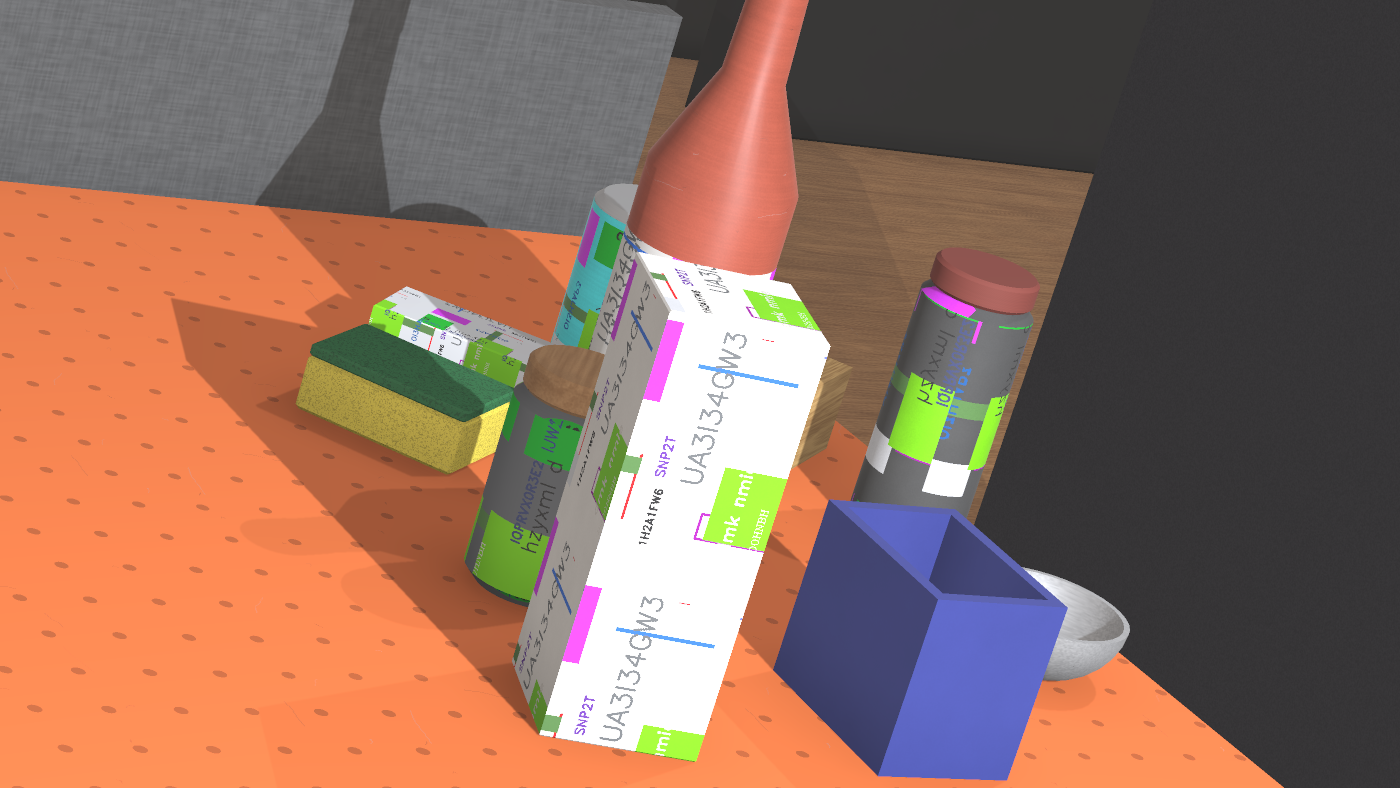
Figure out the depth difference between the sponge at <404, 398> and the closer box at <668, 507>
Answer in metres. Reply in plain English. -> The sponge at <404, 398> is farther from the camera than the box at <668, 507> by 0.28 metres.
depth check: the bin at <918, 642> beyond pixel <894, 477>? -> No.
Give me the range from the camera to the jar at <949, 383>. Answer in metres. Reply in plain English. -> The depth of the jar at <949, 383> is 2.03 metres.
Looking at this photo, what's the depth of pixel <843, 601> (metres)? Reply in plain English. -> Pixel <843, 601> has a depth from the camera of 1.82 metres.
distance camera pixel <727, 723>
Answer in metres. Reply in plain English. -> Pixel <727, 723> is at a depth of 1.79 metres.
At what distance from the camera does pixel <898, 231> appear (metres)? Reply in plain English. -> The camera is separated from pixel <898, 231> by 4.89 metres.
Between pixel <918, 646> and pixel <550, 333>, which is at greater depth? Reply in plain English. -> Of pixel <918, 646> and pixel <550, 333>, the camera is farther from pixel <550, 333>.
